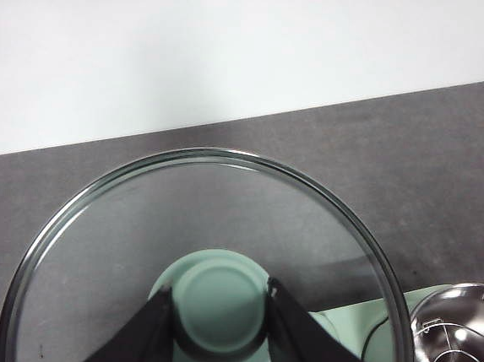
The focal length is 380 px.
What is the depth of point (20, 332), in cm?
14.3
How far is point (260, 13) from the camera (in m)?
0.45
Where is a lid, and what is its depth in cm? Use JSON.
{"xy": [258, 225], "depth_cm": 47.7}
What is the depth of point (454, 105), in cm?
63.3
